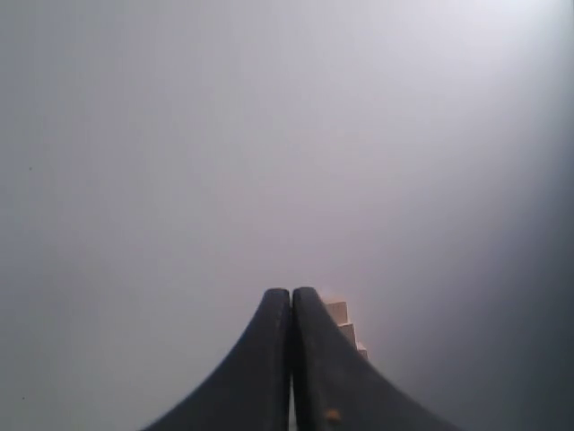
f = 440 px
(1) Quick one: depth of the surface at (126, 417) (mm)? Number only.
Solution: 764
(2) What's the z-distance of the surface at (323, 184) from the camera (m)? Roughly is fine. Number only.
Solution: 0.83
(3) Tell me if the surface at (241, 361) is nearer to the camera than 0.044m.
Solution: Nope.
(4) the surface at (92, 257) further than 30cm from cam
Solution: Yep.
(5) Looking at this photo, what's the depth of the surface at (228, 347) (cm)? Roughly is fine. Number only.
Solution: 80
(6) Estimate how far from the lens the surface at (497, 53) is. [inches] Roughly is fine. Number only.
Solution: 36
